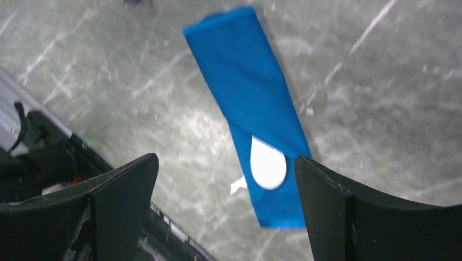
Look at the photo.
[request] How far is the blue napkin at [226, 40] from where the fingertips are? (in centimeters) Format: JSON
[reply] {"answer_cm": 16.3}
